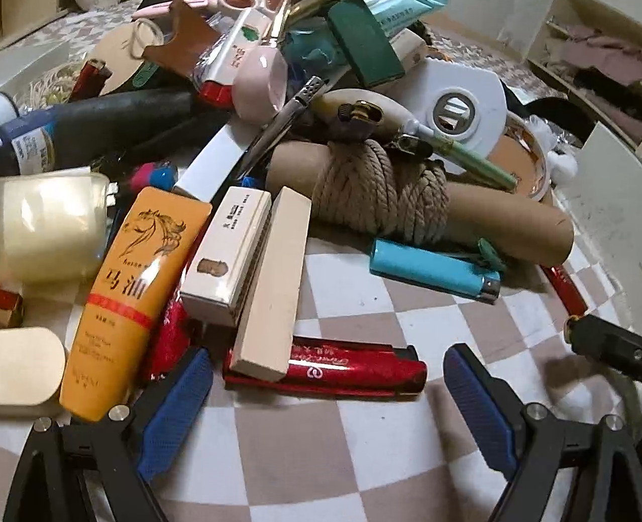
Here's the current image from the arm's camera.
Query: Give me the depth of pixel (394, 11).
A) 7.5 cm
B) 35.3 cm
C) 3.4 cm
D) 16.2 cm
Result: D)
Query: Give me the depth of pixel (216, 494).
A) 67.3 cm
B) 15.7 cm
C) 7.6 cm
D) 32.5 cm
Result: C)
Query: Give me the depth of pixel (406, 378).
A) 19.2 cm
B) 33.5 cm
C) 58.4 cm
D) 11.0 cm
Result: D)
Query: Give me the depth of pixel (462, 422).
A) 10.8 cm
B) 7.1 cm
Result: A)
Query: Give me the depth of pixel (372, 67).
A) 31.0 cm
B) 15.5 cm
Result: B)
Query: Give me the depth of pixel (510, 408).
A) 14.9 cm
B) 6.6 cm
C) 9.9 cm
D) 22.3 cm
Result: B)
